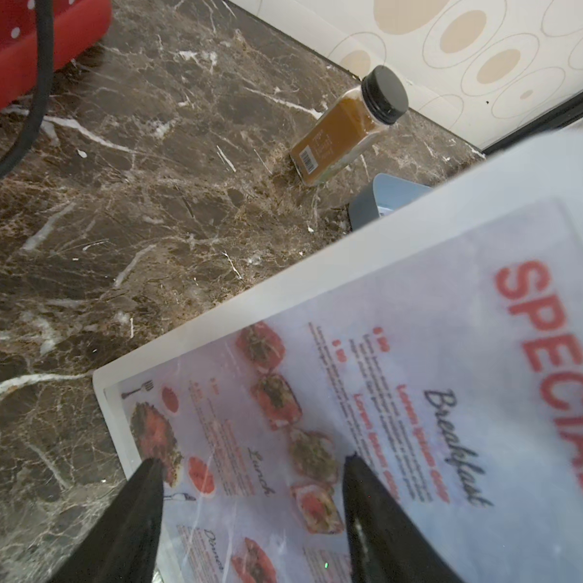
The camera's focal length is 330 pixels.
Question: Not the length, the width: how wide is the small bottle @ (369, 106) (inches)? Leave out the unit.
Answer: 1.8

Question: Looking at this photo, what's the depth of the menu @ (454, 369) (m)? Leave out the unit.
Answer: 0.078

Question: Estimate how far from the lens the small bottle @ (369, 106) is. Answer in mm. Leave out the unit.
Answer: 264

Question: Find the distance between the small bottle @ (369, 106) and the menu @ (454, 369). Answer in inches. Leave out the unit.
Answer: 9.8

